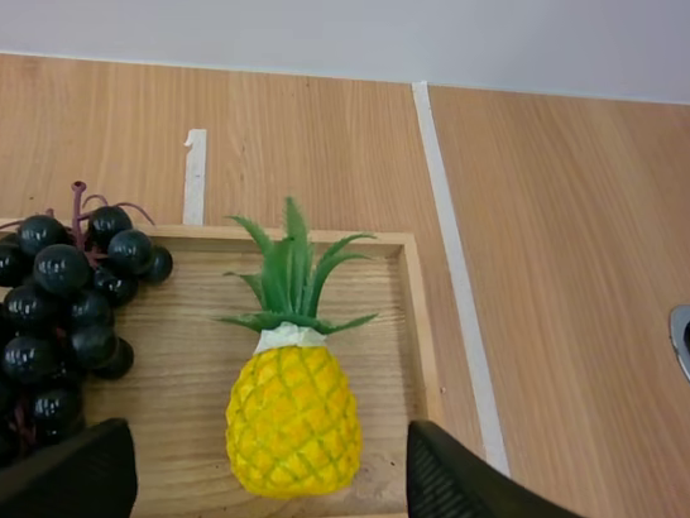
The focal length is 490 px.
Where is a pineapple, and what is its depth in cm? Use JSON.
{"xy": [292, 422], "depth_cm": 19.0}
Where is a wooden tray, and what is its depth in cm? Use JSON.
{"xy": [172, 397], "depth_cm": 24.3}
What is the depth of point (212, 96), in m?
0.340
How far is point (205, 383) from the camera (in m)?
0.248
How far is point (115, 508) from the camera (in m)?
0.107
